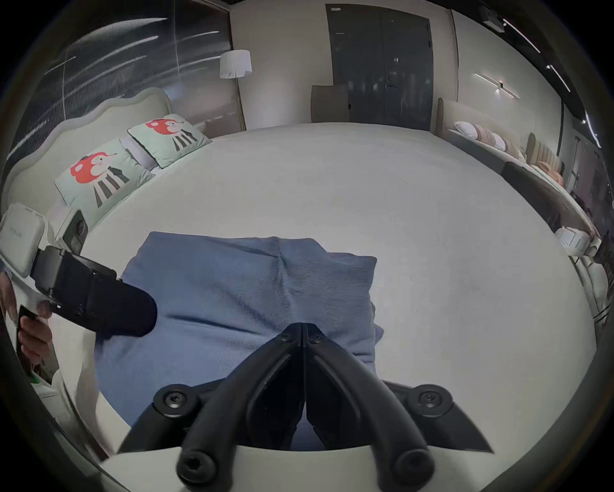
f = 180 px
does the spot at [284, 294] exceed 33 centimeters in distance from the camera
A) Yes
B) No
B) No

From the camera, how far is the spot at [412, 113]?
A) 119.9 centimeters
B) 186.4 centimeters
B) 186.4 centimeters

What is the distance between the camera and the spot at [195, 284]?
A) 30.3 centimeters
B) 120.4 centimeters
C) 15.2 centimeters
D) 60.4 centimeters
C) 15.2 centimeters

